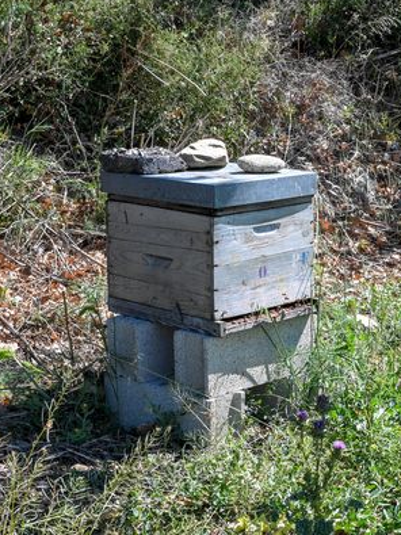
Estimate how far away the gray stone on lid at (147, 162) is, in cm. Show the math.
Opposite edges: (100, 161), (184, 161)
Physical size ≈ 35.2 cm
Size in the image = 184 − 100 = 84 px
Focal length ≈ 1110 px
Distance = focal length × physical size ÷ size in the image = 1110 × 35.2 ÷ 84 = 465.1 cm
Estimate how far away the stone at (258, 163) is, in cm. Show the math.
Opposite edges: (236, 163), (286, 163)
Physical size ≈ 20.9 cm
Size in the image = 286 − 236 = 50 px
Distance = focal length × physical size ÷ size in the image = 1110 × 20.9 ÷ 50 = 464.0 cm
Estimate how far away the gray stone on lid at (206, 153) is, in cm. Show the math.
Opposite edges: (178, 155), (227, 151)
Physical size ≈ 21.5 cm
Size in the image = √((227 − 178)² + (155 − 151)²) = 49 px
Distance = focal length × physical size ÷ size in the image = 1110 × 21.5 ÷ 49 = 487.0 cm
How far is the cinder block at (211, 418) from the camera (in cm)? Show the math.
Opposite edges: (177, 417), (243, 417)
Physical size ≈ 27.3 cm
Size in the image = 243 − 177 = 66 px
Distance = focal length × physical size ÷ size in the image = 1110 × 27.3 ÷ 66 = 459.1 cm
